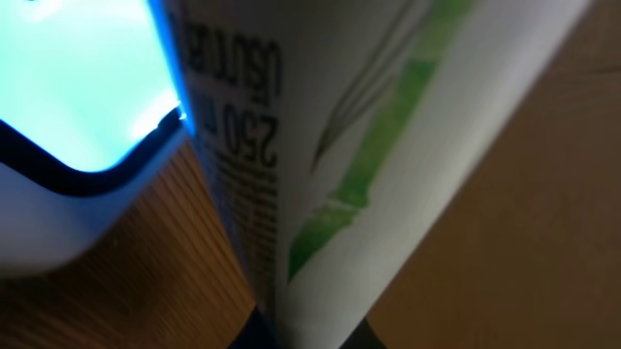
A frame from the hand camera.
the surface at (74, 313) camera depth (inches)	5.5
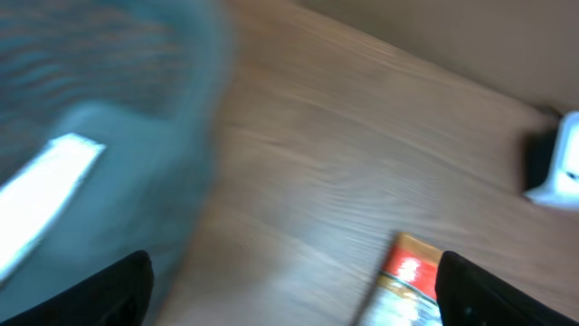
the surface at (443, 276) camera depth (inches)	3.5
